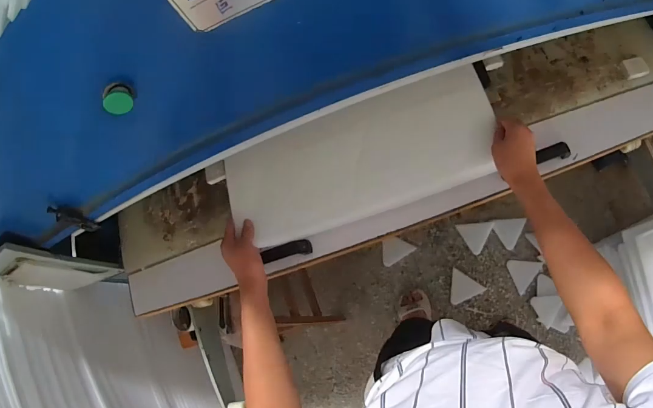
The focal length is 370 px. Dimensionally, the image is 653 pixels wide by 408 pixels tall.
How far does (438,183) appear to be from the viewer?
2.034 feet

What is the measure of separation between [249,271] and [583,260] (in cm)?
49.4

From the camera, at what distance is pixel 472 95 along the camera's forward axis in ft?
1.952

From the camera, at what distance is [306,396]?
1.576 m

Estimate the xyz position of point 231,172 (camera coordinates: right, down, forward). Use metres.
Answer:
(-0.188, -0.058, 0.708)

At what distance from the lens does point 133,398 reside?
990 millimetres

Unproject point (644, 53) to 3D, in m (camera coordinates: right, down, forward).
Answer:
(0.658, -0.328, 0.530)

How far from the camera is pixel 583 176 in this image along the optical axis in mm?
1233

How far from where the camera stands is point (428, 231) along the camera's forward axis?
1.527 metres

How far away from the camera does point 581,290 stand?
15.33 inches

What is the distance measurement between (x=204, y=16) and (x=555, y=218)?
1.629 feet

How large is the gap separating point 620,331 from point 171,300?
0.847 meters

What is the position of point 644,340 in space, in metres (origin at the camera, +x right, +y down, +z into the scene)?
(0.339, 0.167, 0.283)

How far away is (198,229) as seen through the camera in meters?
0.789

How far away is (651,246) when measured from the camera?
0.890 metres

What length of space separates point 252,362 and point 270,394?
0.057 meters
